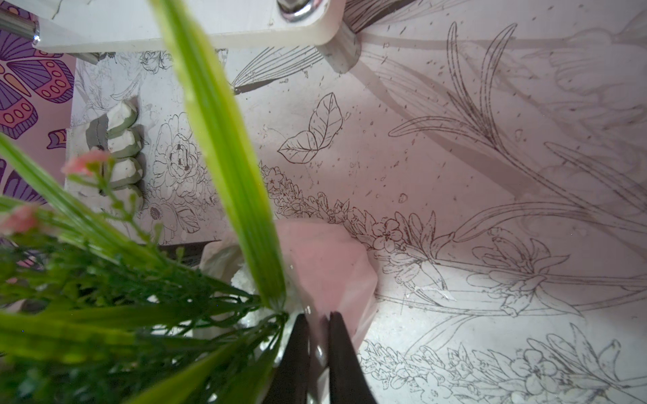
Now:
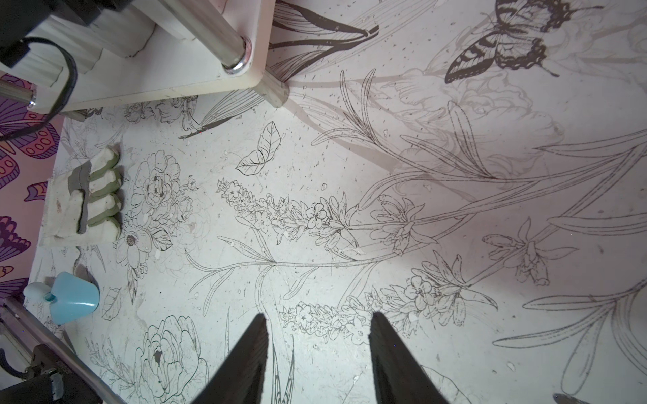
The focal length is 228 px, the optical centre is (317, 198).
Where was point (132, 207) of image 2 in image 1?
[155, 176]
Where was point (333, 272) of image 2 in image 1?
[404, 312]
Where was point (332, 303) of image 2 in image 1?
[399, 348]
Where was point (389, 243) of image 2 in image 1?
[497, 296]
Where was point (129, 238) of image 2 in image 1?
[153, 211]
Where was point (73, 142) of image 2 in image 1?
[88, 88]
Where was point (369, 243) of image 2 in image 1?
[464, 289]
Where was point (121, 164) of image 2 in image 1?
[140, 122]
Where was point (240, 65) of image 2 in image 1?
[307, 8]
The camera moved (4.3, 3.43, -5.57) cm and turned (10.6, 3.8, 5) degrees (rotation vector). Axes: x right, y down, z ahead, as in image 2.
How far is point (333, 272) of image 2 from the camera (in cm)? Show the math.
Same point in image 1: (404, 312)
Lens distortion: small, but non-square pixels can throw off triangulation
Estimated depth ≈ 19.9 cm
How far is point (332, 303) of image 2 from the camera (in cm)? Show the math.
Same point in image 1: (399, 348)
Lens distortion: small, but non-square pixels can throw off triangulation
Estimated depth ≈ 19.7 cm
